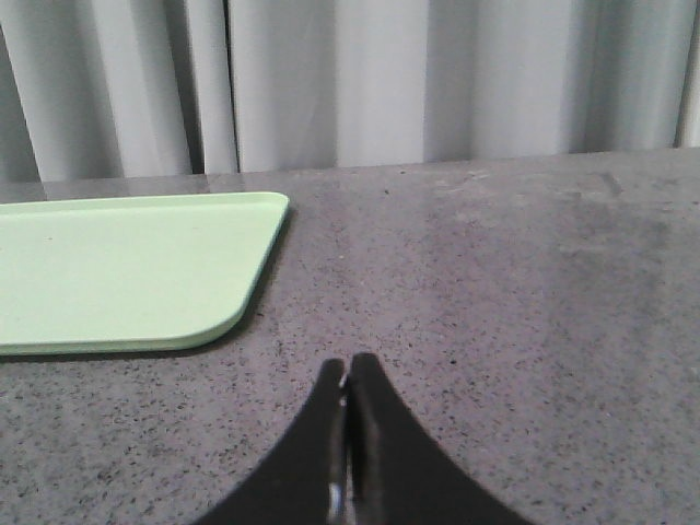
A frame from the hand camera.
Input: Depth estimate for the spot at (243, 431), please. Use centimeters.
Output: Somewhere near 24.0 cm.
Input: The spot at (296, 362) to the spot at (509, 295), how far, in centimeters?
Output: I get 14.2 cm.
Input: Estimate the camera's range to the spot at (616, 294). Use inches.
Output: 13.0 in, roughly.
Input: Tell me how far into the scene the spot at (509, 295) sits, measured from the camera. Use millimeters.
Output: Depth: 337 mm.
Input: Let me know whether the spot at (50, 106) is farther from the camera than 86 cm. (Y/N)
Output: N
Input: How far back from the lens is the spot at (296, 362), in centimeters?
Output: Approximately 28.5 cm.
